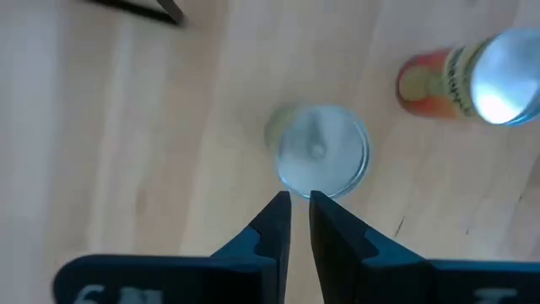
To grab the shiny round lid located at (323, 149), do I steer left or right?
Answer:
right
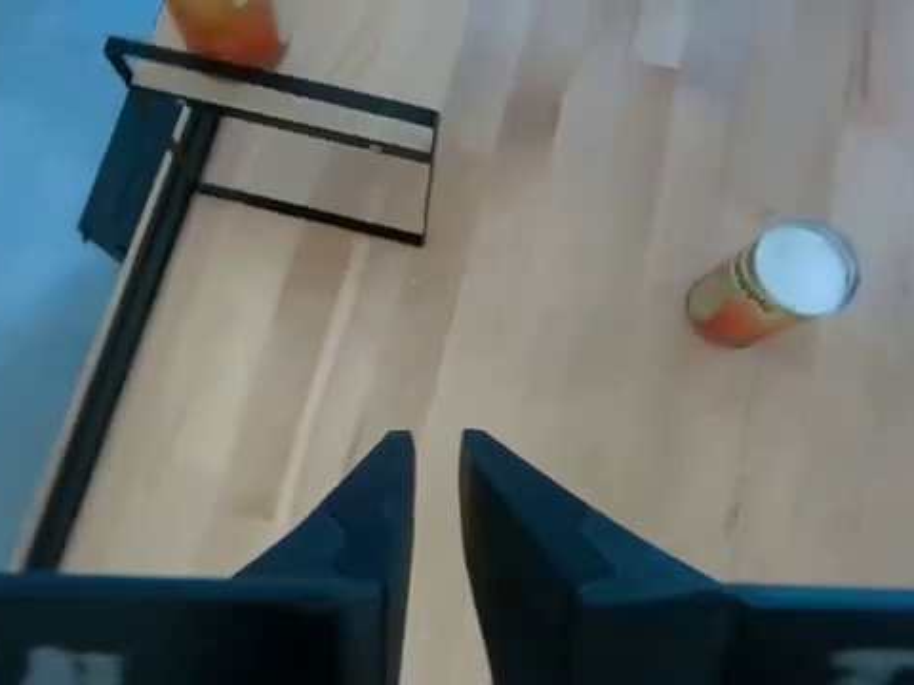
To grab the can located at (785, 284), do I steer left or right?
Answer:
right
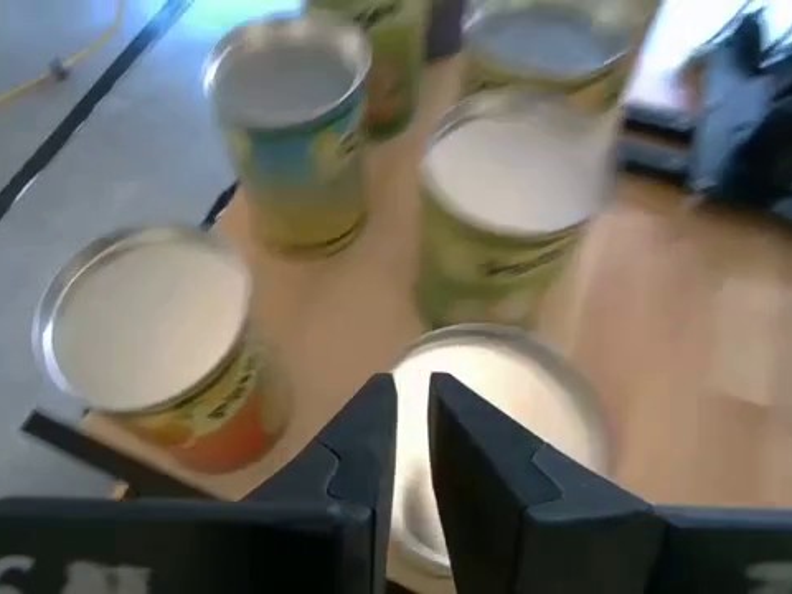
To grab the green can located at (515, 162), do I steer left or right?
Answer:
right
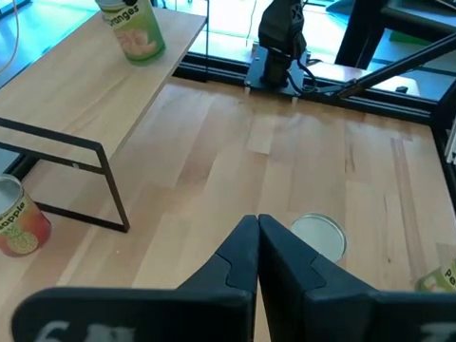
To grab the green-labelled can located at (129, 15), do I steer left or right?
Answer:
left
